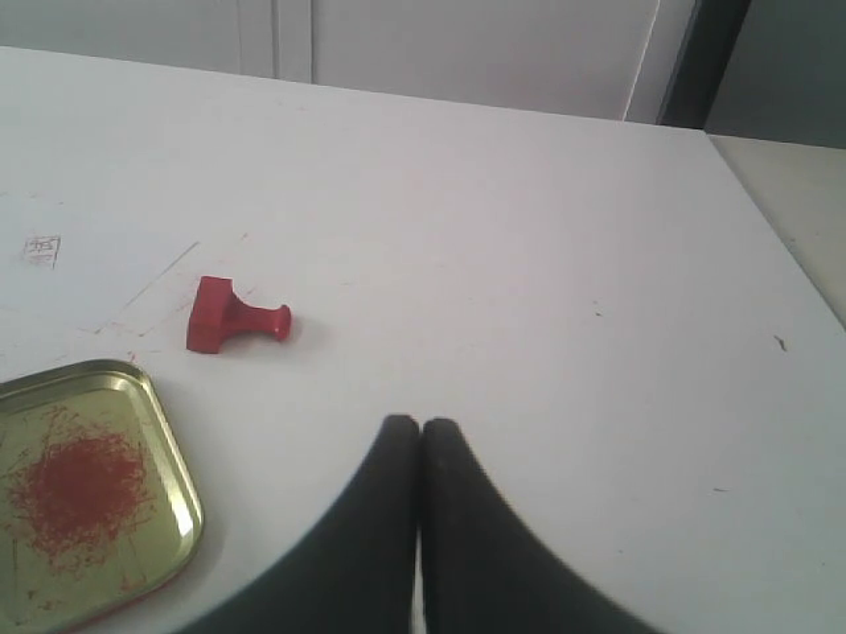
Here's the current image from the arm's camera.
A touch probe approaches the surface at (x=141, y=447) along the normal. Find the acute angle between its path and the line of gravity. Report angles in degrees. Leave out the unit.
2
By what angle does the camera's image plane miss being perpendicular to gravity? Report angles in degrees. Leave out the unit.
51
